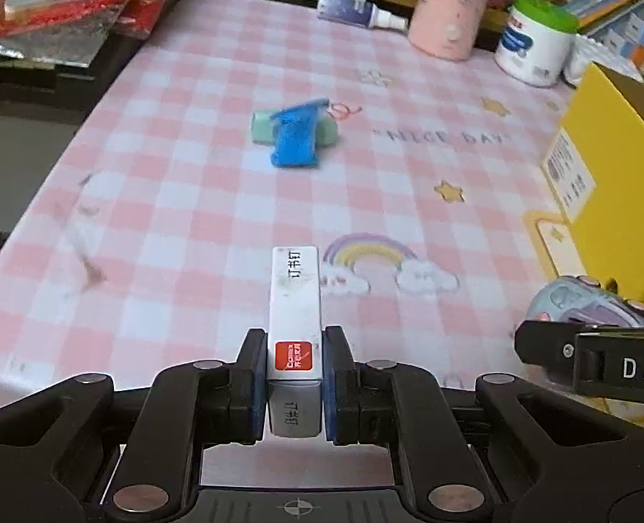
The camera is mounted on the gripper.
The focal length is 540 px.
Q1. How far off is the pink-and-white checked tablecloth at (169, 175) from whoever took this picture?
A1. Somewhere near 37.5 centimeters.

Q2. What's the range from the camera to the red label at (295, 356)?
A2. 12.2 centimeters or so.

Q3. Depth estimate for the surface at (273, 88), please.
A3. Around 49.7 centimeters.

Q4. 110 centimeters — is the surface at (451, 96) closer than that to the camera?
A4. Yes.

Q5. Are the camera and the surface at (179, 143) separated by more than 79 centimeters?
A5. No.

